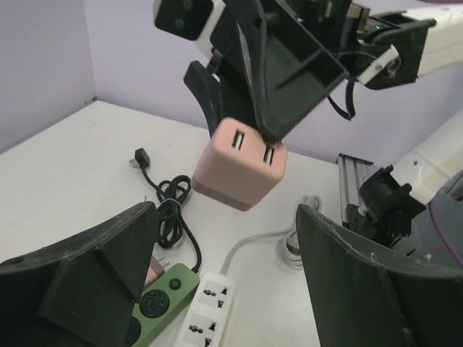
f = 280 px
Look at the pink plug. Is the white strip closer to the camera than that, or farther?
farther
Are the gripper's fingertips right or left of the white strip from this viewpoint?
right
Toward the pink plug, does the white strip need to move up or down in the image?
up
